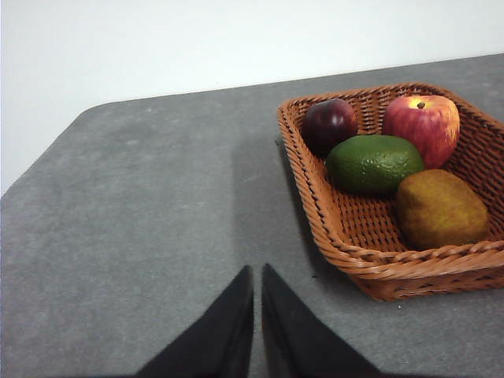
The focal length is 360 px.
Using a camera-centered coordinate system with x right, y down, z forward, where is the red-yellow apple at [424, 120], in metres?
(0.151, -0.063, 0.326)
